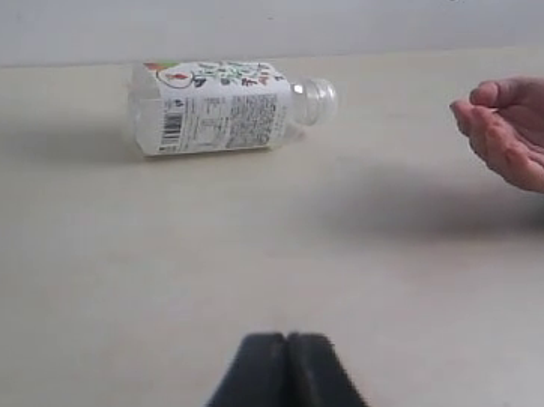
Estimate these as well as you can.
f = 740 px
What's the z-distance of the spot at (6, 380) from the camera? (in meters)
I'd say 0.364 m.
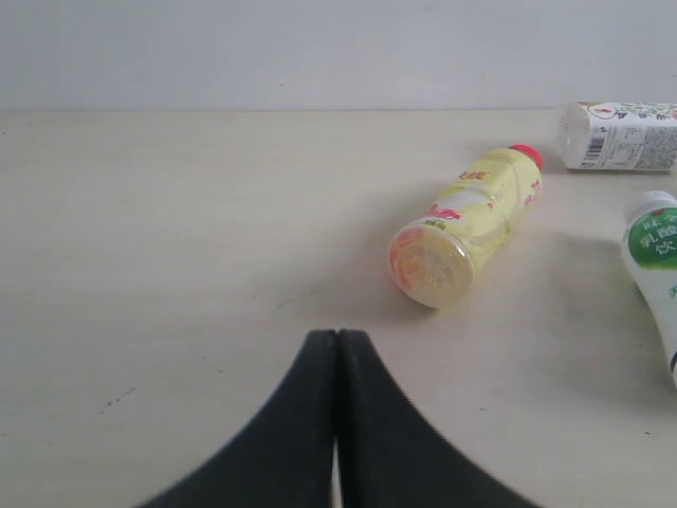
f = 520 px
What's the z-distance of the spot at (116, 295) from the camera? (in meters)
I'd say 0.378 m.
